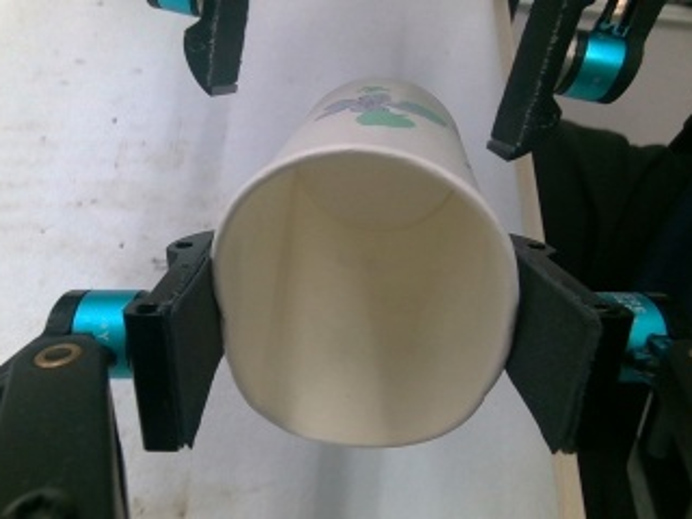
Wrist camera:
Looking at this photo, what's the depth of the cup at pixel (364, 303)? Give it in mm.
128 millimetres.
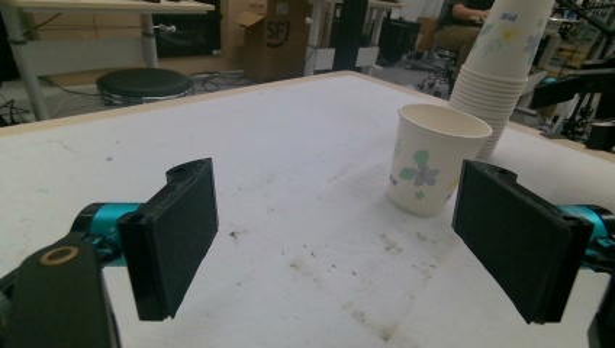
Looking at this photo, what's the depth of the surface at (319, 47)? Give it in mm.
2239 millimetres.
